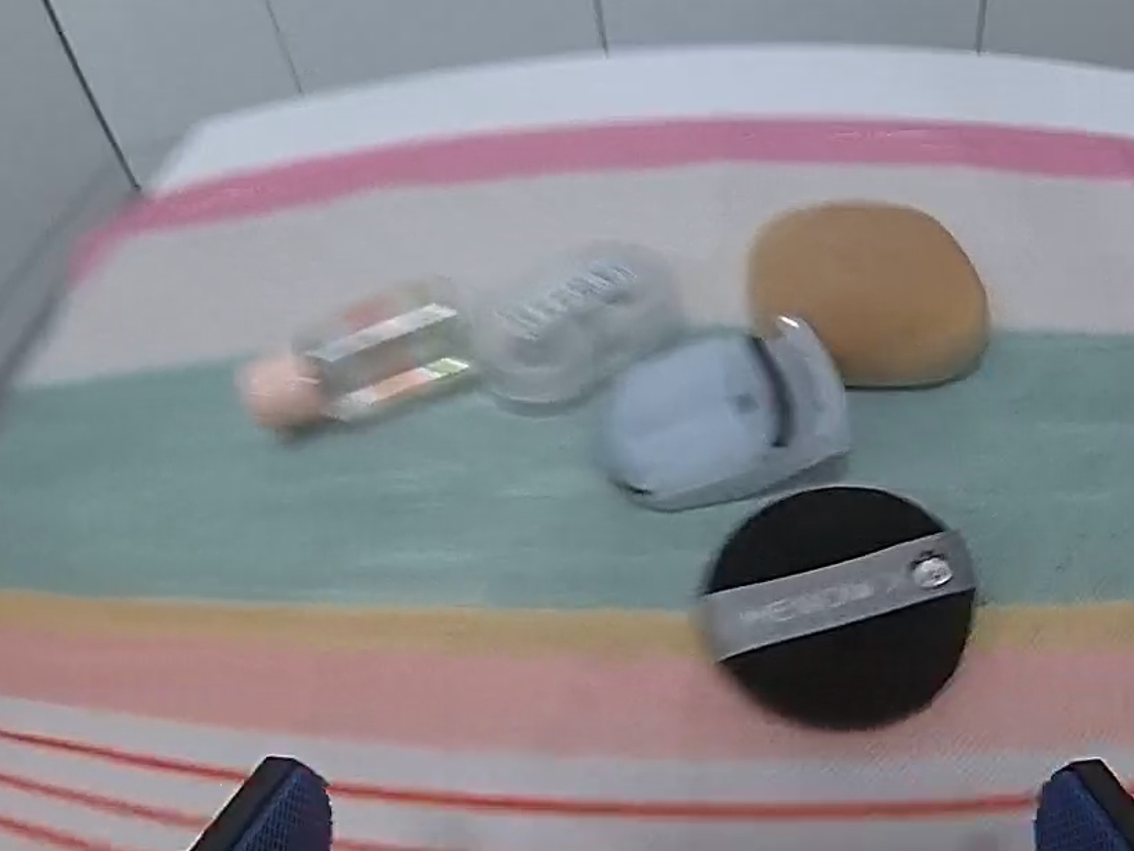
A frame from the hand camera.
Q1. The arm must reach the pink cap near x=284, y=391, starting from the black round puff near x=840, y=604; which direction across the image is that, left or right?
[1] right
[2] left
A1. 2

Q2. If a marble started at the pink cap near x=284, y=391 and rolled straight toward the left edge of the photo, would it cross the photo's centre line?
[1] no
[2] yes
A2. 1

Q3. To push the black round puff near x=840, y=604 off the nearer of the photo's left and right edges, which side of it do I poke, left or right?
[1] left
[2] right
A3. 1

